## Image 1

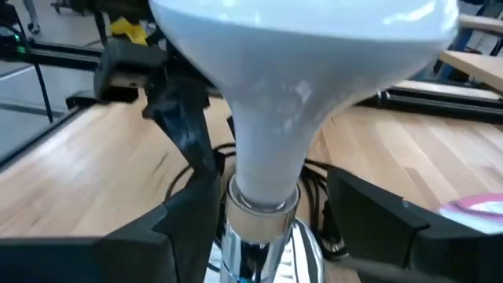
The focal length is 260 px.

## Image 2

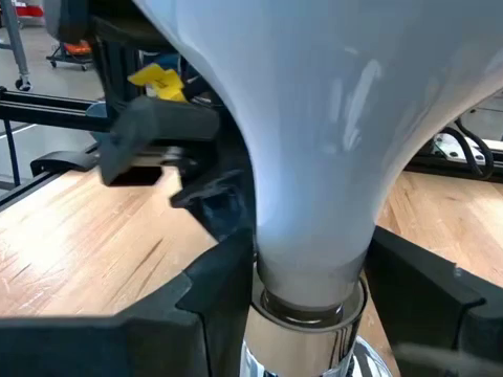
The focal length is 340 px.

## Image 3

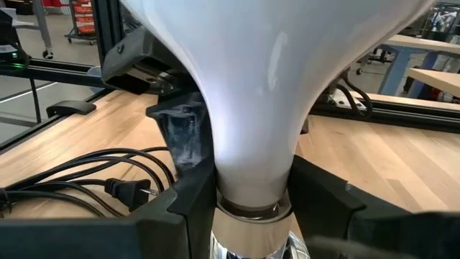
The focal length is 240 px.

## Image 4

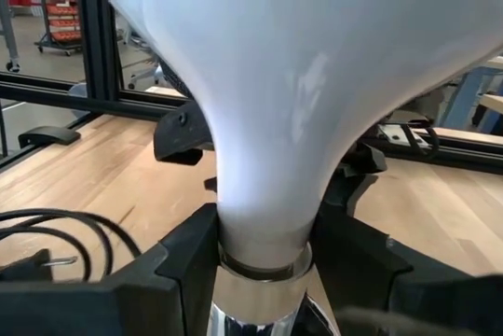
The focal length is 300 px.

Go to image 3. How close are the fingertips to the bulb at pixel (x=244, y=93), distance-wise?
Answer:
51 millimetres.
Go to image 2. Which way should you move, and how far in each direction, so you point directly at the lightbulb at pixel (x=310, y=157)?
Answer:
Left 4 millimetres, then up 37 millimetres.
